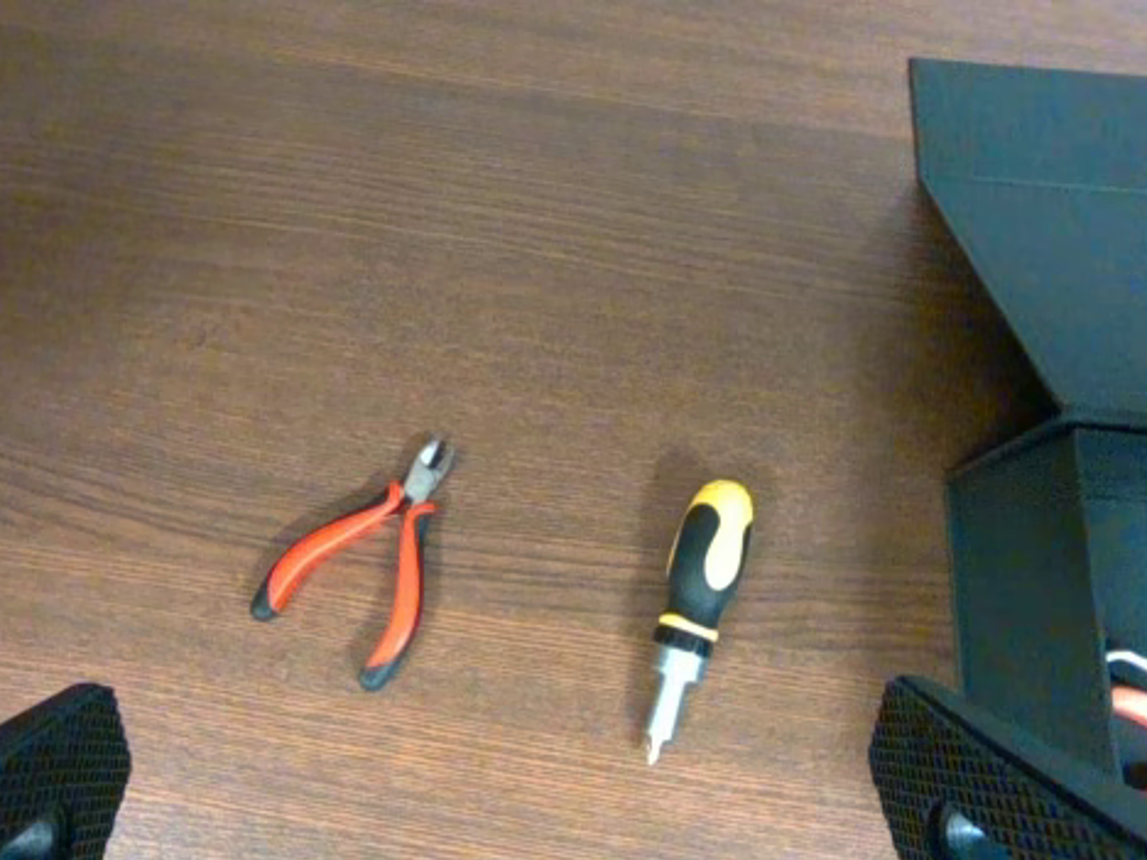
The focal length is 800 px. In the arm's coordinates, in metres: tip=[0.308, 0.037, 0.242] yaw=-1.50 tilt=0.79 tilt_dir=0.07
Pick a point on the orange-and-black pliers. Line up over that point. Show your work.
Orange-and-black pliers: pixel (408, 498)
Going straight down, the gripper lands at: (497, 717)
Gap right in the picture ≈ -0.040 m
Gap up in the picture ≈ 0.091 m
Picture right, in the arm's axes = (cos(yaw), sin(yaw)) = (cos(-1.50), sin(-1.50)) = (0.071, -0.997)
Picture up, in the arm's axes = (-sin(yaw), cos(yaw)) = (0.997, 0.071)
Move = gap right · picture right + gap up · picture up = -0.040 · (0.071, -0.997) + 0.091 · (0.997, 0.071) = (0.088, 0.046) m
Goal = tip + move = (0.308, 0.037) + (0.088, 0.046) = (0.396, 0.083) m
Distance to move = √(0.088² + 0.046²) = 0.099 m
Lined up to begin with (within 0.02 m)? 0.099 ≥ 0.02, so no
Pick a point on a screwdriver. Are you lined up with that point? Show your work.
Screwdriver: pixel (707, 559)
Going straight down, the gripper lands at: (497, 717)
Gap right in the picture ≈ 0.086 m
Gap up in the picture ≈ 0.062 m
Picture right, in the arm's axes = (cos(yaw), sin(yaw)) = (cos(-1.50), sin(-1.50)) = (0.071, -0.997)
Picture up, in the arm's axes = (-sin(yaw), cos(yaw)) = (0.997, 0.071)
Move = gap right · picture right + gap up · picture up = 0.086 · (0.071, -0.997) + 0.062 · (0.997, 0.071) = (0.068, -0.081) m
Goal = tip + move = (0.308, 0.037) + (0.068, -0.081) = (0.376, -0.044) m
Distance to move = √(0.068² + (-0.081)²) = 0.106 m
Lined up (within 0.02 m)? 0.106 ≥ 0.02, so no
